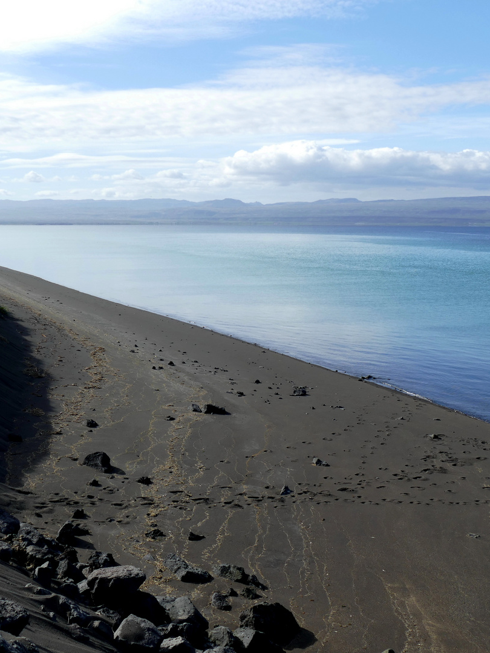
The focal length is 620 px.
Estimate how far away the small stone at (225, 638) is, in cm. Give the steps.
Endpoints: (207, 634), (241, 642)
Actual span ≈ 33.5 cm
Span in the image = √((241 - 207)² + (642 - 634)²) = 35 px
Depth = focal length × actual span / span in the image = 620 × 33.5 / 35 = 593.4 cm
